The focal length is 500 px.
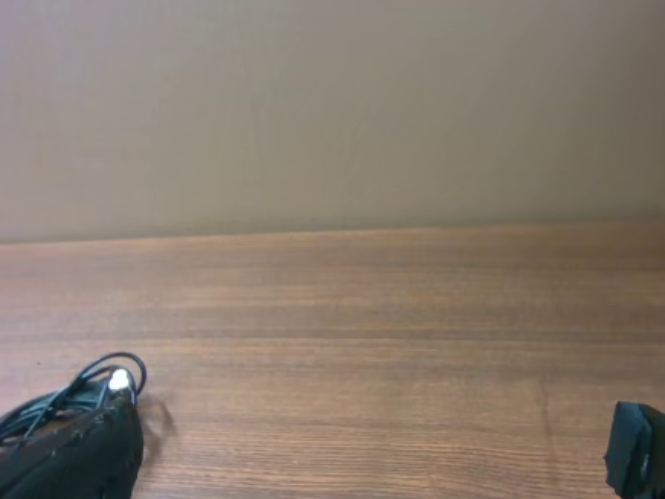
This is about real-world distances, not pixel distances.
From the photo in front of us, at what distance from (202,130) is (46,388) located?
1.119ft

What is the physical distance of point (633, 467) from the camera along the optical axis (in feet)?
0.275

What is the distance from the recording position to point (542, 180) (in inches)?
22.93

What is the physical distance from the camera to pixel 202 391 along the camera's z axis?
40.1 cm

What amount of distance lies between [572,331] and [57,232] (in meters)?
0.696

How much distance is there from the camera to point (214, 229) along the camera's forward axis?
698 millimetres

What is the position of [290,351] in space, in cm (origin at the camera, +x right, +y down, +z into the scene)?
(-3.5, 8.7, 43.0)

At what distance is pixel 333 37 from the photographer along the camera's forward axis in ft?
1.819

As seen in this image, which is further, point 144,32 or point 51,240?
point 51,240

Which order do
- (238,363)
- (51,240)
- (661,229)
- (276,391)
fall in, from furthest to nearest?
(51,240), (661,229), (238,363), (276,391)

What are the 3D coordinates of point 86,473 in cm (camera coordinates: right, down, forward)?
(-3.8, 3.5, 8.2)

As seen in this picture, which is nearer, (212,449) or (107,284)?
(212,449)

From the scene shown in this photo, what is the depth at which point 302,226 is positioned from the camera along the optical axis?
671 mm

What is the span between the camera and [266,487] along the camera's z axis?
309 mm

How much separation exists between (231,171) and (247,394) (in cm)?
34.5

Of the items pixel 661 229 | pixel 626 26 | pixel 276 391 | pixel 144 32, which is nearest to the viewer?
pixel 276 391

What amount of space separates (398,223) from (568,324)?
0.283 meters

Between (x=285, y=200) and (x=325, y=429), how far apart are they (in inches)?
14.61

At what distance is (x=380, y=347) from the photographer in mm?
418

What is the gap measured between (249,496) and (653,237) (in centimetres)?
48.8

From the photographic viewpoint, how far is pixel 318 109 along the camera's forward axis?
0.596 metres

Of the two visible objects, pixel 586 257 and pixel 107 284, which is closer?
pixel 586 257

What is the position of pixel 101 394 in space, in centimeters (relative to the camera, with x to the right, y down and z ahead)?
(-17.0, 10.7, 38.5)
